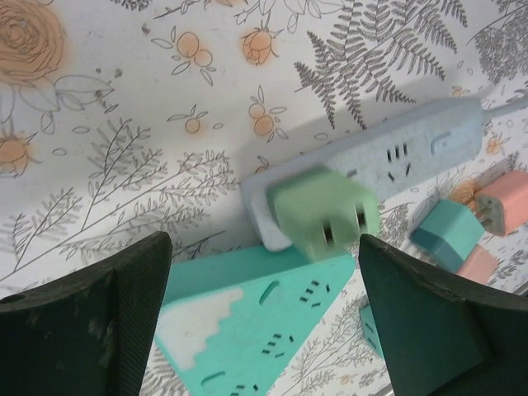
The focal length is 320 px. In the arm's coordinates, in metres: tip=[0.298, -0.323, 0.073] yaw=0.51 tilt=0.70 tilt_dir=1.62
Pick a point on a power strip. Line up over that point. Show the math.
Power strip: at (396, 157)
Going straight down, the gripper lands at: (229, 205)
Offset right in the image ≈ 0.103 m
Offset up in the image ≈ 0.030 m
Image right, in the arm's axes = (cos(yaw), sin(yaw)) = (cos(0.51), sin(0.51)) = (0.873, 0.488)
Image up, in the arm's axes = (-sin(yaw), cos(yaw)) = (-0.488, 0.873)
Move = offset right × image right + offset up × image up = 0.103 × (0.873, 0.488) + 0.030 × (-0.488, 0.873) = (0.075, 0.076) m
New position = tip + move = (0.298, -0.323) + (0.075, 0.076) = (0.373, -0.247) m
Distance to move = √(0.075² + 0.076²) = 0.107 m
Lined up before the move (within 0.02 m)? 0.107 ≥ 0.02, so no
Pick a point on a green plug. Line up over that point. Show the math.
Green plug: at (322, 213)
Going straight down, the gripper lands at: (229, 205)
Offset right in the image ≈ 0.023 m
Offset up in the image ≈ 0.013 m, after correcting for the viewing angle (in raw pixels, the point is below the landing spot)
Image right, in the arm's axes = (cos(yaw), sin(yaw)) = (cos(0.51), sin(0.51)) = (0.873, 0.488)
Image up, in the arm's axes = (-sin(yaw), cos(yaw)) = (-0.488, 0.873)
Move = offset right × image right + offset up × image up = 0.023 × (0.873, 0.488) + 0.013 × (-0.488, 0.873) = (0.014, 0.023) m
New position = tip + move = (0.298, -0.323) + (0.014, 0.023) = (0.312, -0.300) m
Distance to move = √(0.014² + 0.023²) = 0.027 m
Lined up before the move (within 0.02 m)? 0.027 ≥ 0.02, so no
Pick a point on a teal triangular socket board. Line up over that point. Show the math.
Teal triangular socket board: at (256, 322)
Going straight down, the gripper lands at: (229, 205)
Offset right in the image ≈ 0.005 m
Offset up in the image ≈ -0.062 m
Image right, in the arm's axes = (cos(yaw), sin(yaw)) = (cos(0.51), sin(0.51)) = (0.873, 0.488)
Image up, in the arm's axes = (-sin(yaw), cos(yaw)) = (-0.488, 0.873)
Move = offset right × image right + offset up × image up = 0.005 × (0.873, 0.488) + (-0.062) × (-0.488, 0.873) = (0.035, -0.052) m
New position = tip + move = (0.298, -0.323) + (0.035, -0.052) = (0.333, -0.375) m
Distance to move = √(0.035² + (-0.052)²) = 0.063 m
Lined up before the move (within 0.02 m)? 0.063 ≥ 0.02, so no
